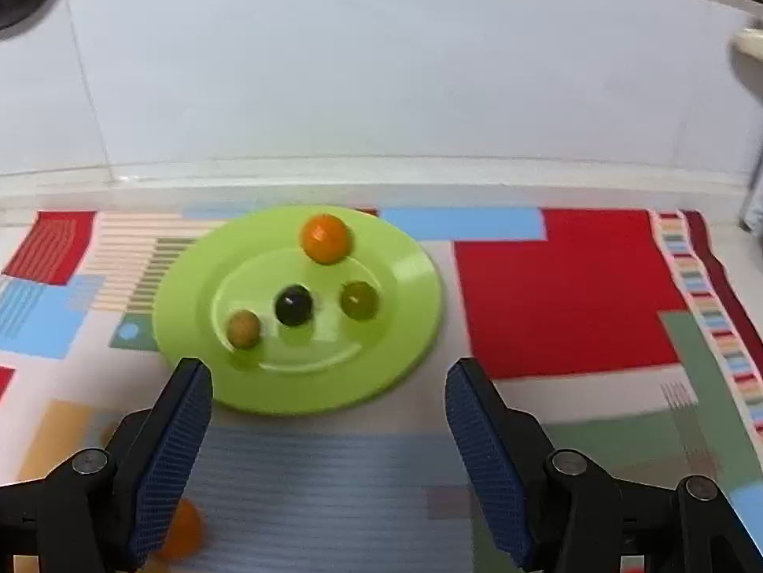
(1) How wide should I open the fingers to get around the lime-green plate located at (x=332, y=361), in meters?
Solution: 0.216 meters
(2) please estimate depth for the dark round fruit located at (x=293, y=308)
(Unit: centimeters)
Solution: 34.5 centimeters
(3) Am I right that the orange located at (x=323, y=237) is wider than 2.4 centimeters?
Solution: yes
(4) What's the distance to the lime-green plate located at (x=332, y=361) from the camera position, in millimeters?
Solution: 327 millimeters
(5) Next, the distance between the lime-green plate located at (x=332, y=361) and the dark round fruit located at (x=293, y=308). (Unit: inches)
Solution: 1.9 inches
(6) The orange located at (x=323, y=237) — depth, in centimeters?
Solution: 39.0 centimeters
